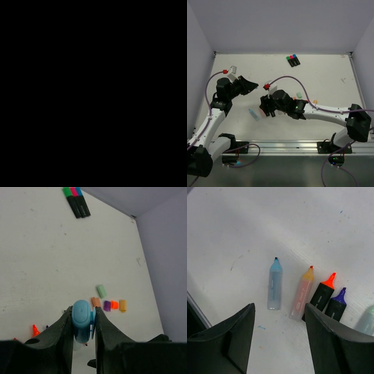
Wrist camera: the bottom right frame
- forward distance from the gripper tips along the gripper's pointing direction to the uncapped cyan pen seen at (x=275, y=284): 106 mm
